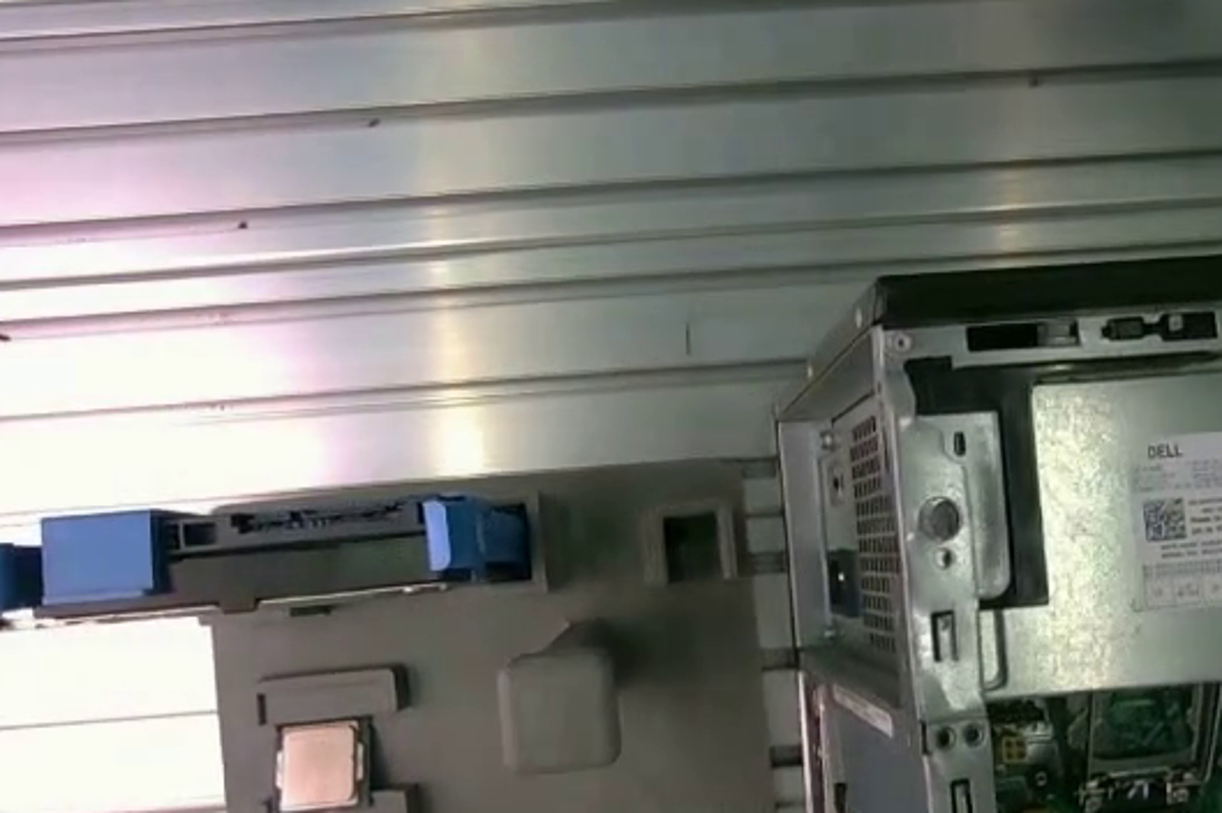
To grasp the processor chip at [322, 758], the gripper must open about 34 mm.
